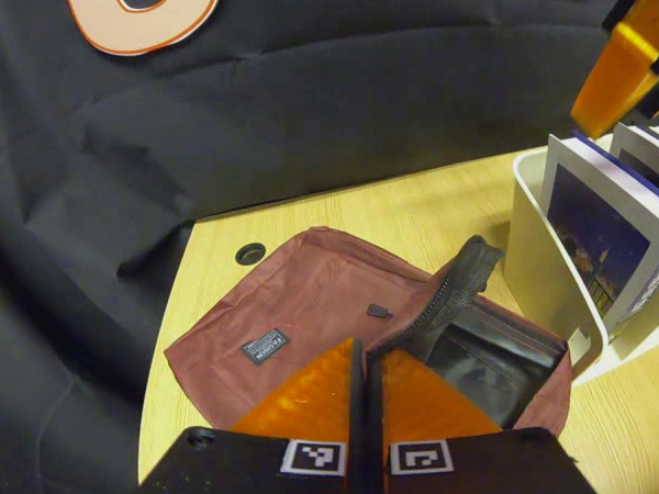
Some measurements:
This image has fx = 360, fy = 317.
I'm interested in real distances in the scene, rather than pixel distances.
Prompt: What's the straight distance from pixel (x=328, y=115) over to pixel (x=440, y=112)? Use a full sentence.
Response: Pixel (x=328, y=115) and pixel (x=440, y=112) sit about 18.4 cm from each other.

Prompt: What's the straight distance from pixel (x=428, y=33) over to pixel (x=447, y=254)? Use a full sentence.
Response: Pixel (x=428, y=33) and pixel (x=447, y=254) sit about 36.8 cm from each other.

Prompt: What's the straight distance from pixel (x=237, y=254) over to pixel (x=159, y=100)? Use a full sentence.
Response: Pixel (x=237, y=254) and pixel (x=159, y=100) sit about 31.8 cm from each other.

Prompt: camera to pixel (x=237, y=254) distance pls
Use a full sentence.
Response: The camera sees pixel (x=237, y=254) at a depth of 60.0 cm.

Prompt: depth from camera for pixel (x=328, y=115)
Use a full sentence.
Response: From the viewpoint of this photo, pixel (x=328, y=115) is 50.0 cm away.

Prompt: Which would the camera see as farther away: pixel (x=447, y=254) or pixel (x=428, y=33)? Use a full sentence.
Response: Between pixel (x=447, y=254) and pixel (x=428, y=33), the object deeper in the scene is pixel (x=447, y=254).

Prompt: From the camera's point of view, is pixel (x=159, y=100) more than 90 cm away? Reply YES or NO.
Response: NO

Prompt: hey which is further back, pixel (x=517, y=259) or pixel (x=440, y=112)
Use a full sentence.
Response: Measured from the camera, the farther of pixel (x=517, y=259) and pixel (x=440, y=112) is pixel (x=440, y=112).

